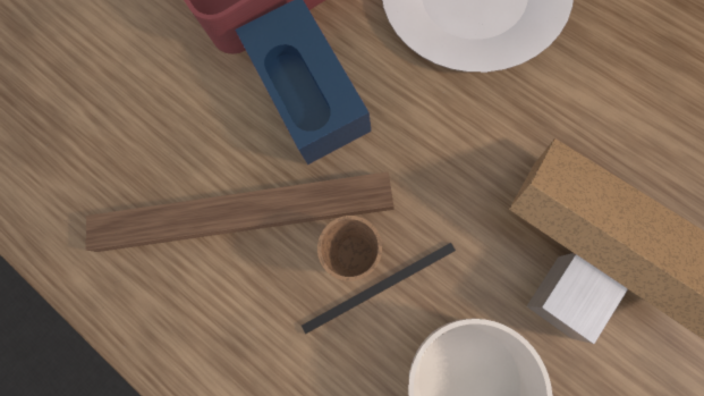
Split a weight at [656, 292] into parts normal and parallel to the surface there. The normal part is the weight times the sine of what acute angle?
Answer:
35 deg
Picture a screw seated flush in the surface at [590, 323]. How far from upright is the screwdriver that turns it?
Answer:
0 deg
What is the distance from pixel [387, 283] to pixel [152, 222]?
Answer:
21.7 cm
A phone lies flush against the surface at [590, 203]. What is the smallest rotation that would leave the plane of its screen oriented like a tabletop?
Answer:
35 deg
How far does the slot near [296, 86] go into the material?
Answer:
1.7 cm
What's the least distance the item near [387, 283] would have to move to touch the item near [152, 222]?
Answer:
5.0 cm
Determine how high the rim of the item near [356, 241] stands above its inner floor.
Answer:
5.1 cm
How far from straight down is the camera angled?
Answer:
13 deg
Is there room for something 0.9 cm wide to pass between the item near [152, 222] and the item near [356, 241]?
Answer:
yes
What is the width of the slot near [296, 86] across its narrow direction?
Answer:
3.4 cm
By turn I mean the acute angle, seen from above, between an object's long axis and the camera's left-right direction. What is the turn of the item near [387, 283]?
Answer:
28 deg
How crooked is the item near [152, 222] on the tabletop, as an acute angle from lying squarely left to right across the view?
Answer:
7 deg
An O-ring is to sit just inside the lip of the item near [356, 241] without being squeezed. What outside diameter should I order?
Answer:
4.5 cm
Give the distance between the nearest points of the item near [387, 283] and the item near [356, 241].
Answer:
1.3 cm
